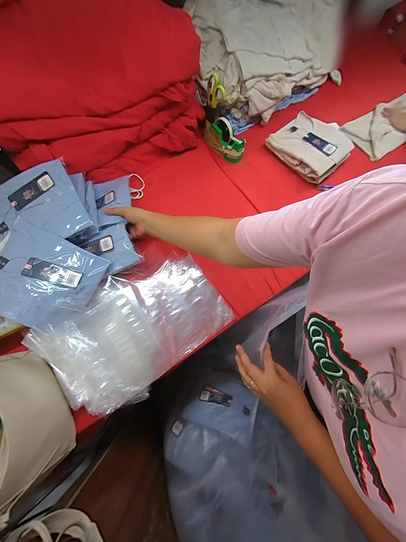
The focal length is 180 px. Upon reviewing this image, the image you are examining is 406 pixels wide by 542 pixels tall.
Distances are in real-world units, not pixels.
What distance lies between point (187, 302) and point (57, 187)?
457 mm

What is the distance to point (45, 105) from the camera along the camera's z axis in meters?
0.448

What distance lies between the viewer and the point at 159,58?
462 mm

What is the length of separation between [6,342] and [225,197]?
0.768m

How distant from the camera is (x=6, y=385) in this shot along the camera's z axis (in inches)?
12.75

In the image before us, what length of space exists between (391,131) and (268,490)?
143.3 cm

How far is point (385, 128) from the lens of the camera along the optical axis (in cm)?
79.0

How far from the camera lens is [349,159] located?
2.304ft

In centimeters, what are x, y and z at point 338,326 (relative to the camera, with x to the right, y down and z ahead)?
(18.0, 7.4, 24.1)

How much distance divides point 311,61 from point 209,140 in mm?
527

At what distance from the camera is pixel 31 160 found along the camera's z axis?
496 millimetres

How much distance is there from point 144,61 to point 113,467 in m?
1.072

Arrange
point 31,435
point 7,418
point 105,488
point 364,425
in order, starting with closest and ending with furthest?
point 364,425 → point 7,418 → point 31,435 → point 105,488

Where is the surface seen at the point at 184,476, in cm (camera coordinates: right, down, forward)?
(-5.7, 63.8, 56.6)

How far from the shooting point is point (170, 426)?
0.683 metres

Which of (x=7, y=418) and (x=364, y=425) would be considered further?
(x=7, y=418)

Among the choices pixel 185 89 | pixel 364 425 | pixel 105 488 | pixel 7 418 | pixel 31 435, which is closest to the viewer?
pixel 364 425

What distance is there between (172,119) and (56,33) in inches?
11.50

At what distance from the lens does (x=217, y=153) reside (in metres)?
0.697

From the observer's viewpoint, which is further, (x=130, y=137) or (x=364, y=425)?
(x=130, y=137)

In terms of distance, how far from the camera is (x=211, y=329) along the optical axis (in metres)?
0.507

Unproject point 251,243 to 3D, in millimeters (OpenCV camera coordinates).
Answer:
(78, -45, 293)

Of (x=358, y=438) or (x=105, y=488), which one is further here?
(x=105, y=488)
